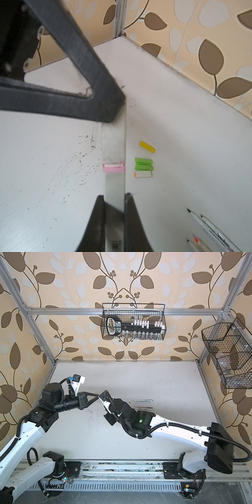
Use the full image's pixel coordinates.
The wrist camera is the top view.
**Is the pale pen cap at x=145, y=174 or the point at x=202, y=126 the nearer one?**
pale pen cap at x=145, y=174

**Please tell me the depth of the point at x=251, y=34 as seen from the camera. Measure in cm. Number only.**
42

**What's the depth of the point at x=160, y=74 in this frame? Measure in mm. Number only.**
553

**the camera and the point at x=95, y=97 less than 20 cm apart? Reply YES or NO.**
YES

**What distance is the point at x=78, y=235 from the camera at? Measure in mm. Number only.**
256

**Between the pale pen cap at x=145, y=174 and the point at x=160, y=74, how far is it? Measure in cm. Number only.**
38

